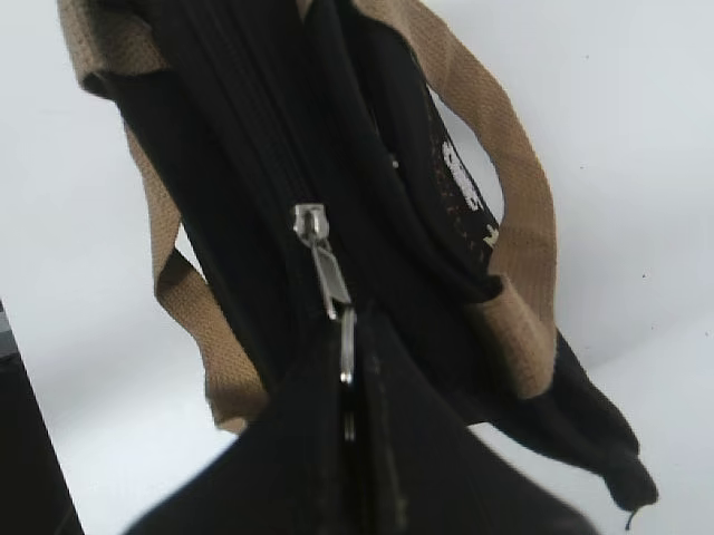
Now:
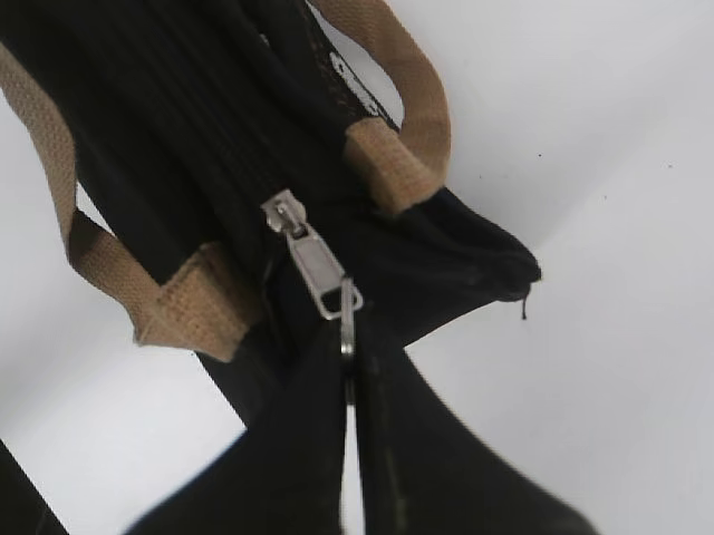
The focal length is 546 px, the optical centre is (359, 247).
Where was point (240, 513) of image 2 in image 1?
on the gripper
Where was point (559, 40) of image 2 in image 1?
[672, 169]
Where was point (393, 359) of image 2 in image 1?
on the gripper
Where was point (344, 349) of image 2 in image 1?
on the gripper
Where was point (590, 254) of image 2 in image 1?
[672, 391]
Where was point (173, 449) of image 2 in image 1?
hidden
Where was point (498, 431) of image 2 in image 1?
out of view
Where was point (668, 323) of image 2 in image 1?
out of view
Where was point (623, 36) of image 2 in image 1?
out of view
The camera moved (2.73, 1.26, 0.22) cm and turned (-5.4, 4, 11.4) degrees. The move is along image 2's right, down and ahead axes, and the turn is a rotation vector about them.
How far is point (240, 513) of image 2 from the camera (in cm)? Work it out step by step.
Same point in image 1: it moves with the camera, so can't triangulate
Estimated depth ≈ 5.7 cm
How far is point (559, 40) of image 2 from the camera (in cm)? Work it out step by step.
Same point in image 1: (672, 169)
Lens distortion: small
Corrected for the turn = (672, 169) rotated by (5.4, -4, -11.4) degrees = (604, 63)
Parallax in x = 604 − 559 = 45 px
Pixels from centre = 604 − 359 = 245 px
Depth = (focal length × move right − pixels from centre × move ahead) ÷ parallax = (546 × 2.73 − 245 × 0.22) ÷ 45 = (1490.58 − 53.9) ÷ 45 = 1436.68 ÷ 45 = 31.9 cm
